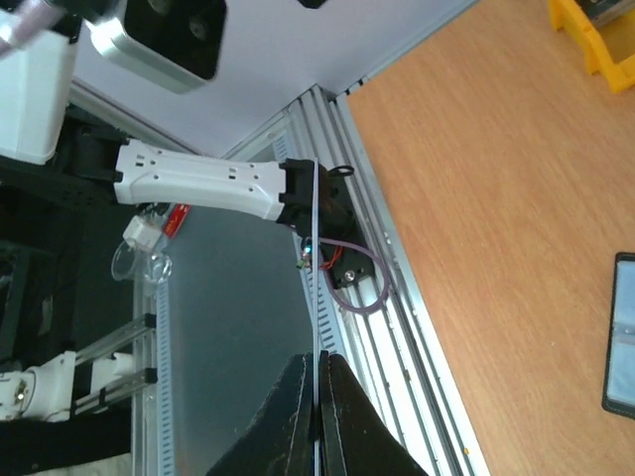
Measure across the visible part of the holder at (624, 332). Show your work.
Actual size ≈ 15.4 cm
Opposite edges: (618, 253), (618, 414)
Apparent size = 414 − 253 = 161 px
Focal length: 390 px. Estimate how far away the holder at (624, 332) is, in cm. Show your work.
Distance from the camera = focal length × actual size ÷ apparent size = 390 × 15.4 ÷ 161 = 37.3 cm
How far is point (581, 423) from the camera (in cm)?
37.4
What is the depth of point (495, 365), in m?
0.43
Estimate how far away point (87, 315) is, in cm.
264.3
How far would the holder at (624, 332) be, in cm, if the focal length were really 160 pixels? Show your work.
Distance from the camera = focal length × actual size ÷ apparent size = 160 × 15.4 ÷ 161 = 15.3 cm
